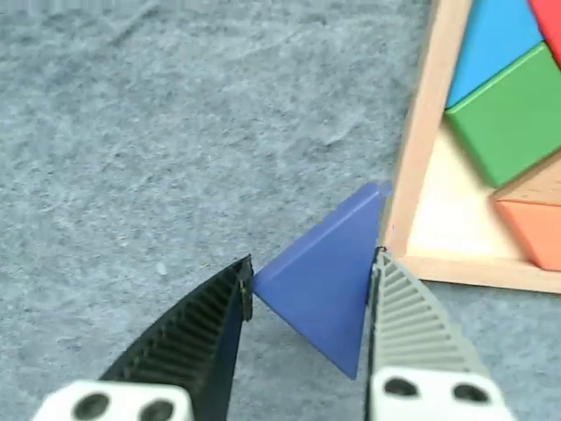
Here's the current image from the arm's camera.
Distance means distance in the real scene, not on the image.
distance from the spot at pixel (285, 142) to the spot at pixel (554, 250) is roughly 109 mm
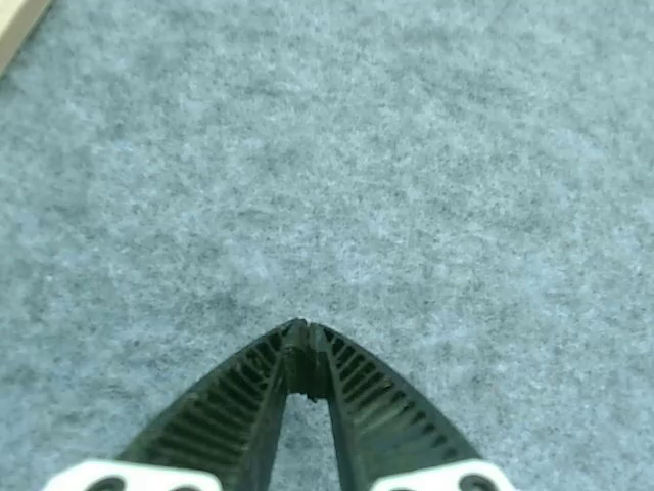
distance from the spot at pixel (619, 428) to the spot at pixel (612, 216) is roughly 70 mm
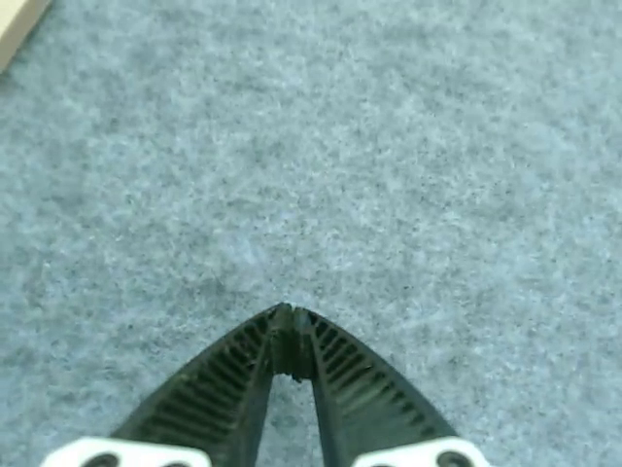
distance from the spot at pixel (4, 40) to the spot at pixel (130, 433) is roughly 116 mm
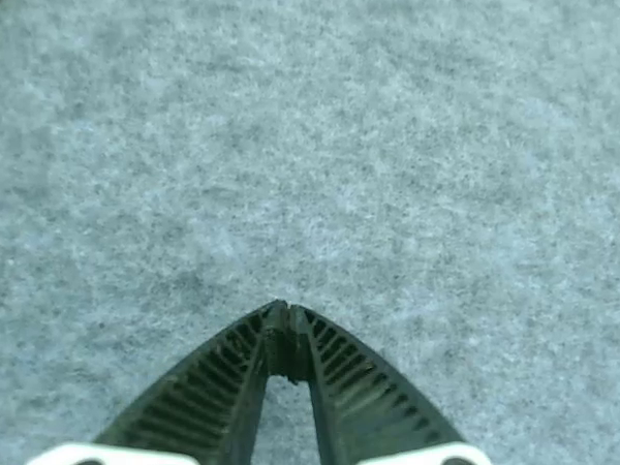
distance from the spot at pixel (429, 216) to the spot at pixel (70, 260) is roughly 104 mm
